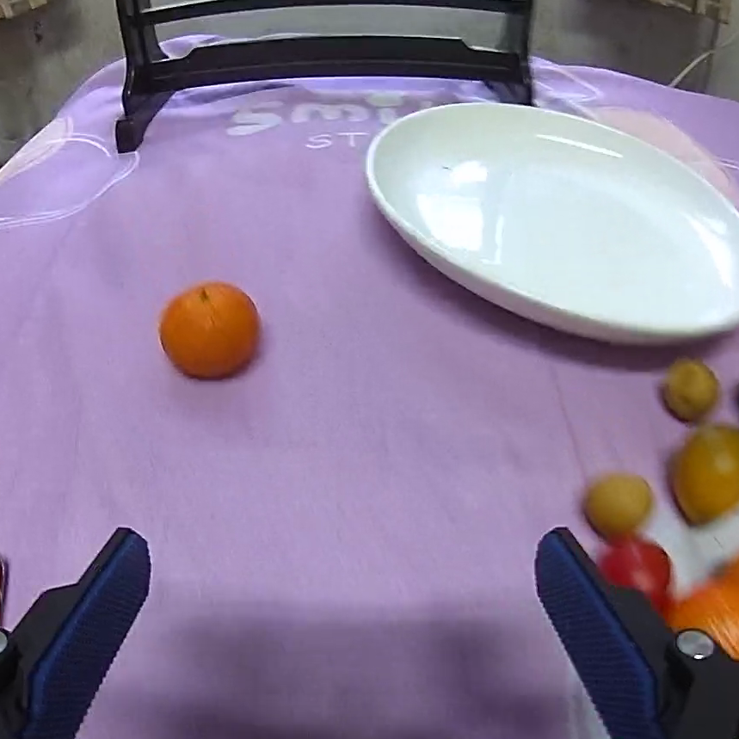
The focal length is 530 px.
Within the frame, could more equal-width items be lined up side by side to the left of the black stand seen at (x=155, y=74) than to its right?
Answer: No.
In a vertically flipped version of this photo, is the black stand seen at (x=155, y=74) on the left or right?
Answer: Left.
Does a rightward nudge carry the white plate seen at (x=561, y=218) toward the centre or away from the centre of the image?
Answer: Away from the centre.
